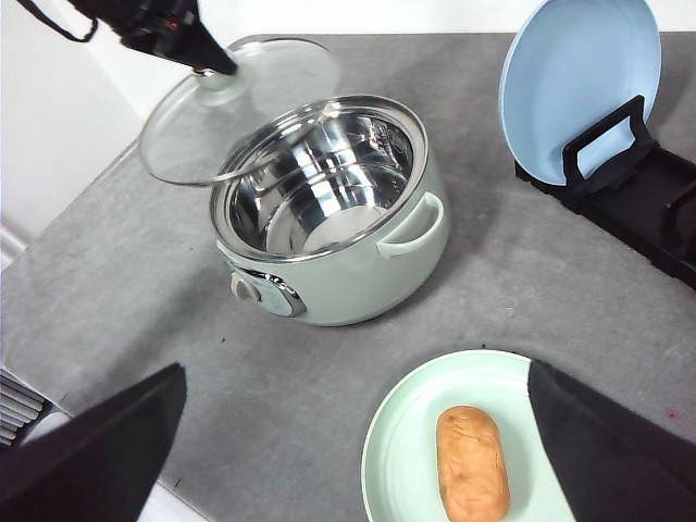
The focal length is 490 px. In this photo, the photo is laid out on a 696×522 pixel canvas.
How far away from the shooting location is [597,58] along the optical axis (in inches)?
20.39

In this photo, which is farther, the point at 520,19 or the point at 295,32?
the point at 295,32

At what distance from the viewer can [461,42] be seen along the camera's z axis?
805 mm

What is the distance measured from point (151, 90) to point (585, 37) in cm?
129.6

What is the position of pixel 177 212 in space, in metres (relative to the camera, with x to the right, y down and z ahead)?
(-0.277, -0.072, 0.760)

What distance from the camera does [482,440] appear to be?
374 millimetres

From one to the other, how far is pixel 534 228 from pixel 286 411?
32.9cm

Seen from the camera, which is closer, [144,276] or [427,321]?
[427,321]

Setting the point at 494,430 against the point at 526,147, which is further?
the point at 526,147

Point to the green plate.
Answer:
(401, 435)

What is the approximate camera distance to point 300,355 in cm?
53.6

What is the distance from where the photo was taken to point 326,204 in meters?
0.617

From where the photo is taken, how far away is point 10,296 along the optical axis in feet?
2.487

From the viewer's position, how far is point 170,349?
59.7cm

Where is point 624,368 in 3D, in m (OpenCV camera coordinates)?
(0.231, 0.094, 0.428)

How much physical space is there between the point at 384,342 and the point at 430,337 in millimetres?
48

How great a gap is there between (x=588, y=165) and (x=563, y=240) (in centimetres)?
9.2

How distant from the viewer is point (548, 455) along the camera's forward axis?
0.103 metres
